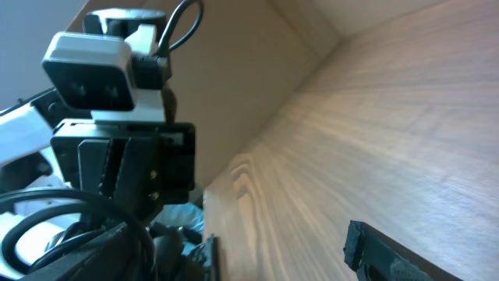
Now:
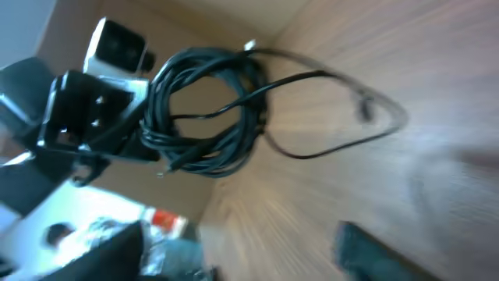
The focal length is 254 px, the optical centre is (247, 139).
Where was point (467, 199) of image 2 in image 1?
out of view
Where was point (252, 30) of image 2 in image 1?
[326, 23]
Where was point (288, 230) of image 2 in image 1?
[311, 236]
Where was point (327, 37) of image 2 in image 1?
[415, 60]
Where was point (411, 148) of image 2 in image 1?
[495, 216]
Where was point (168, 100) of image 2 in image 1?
moved
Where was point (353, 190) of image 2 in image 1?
[403, 229]
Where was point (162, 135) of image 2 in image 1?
moved
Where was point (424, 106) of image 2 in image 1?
out of view
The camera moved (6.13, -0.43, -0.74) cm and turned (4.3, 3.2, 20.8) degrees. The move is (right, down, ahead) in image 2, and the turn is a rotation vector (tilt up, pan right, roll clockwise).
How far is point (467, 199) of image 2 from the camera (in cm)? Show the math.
Same point in image 1: out of view, so can't triangulate
Estimated depth: about 17.5 cm
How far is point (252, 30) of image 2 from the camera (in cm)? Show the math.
Same point in image 1: (326, 23)
Lens distortion: small
With the camera's turn undone = (326, 23) rotated by (-4.3, -3.2, -20.8) degrees = (268, 29)
Shift in x = 268 - 252 = 16 px
Pixels from centre = 268 - 247 = 21 px
Depth = (focal length * move right - pixels from centre * move ahead) / shift = (254 * 6.13 - 21 * (-0.74)) / 16 = (1557.02 - (-15.54)) / 16 = 1572.56 / 16 = 98.3 cm
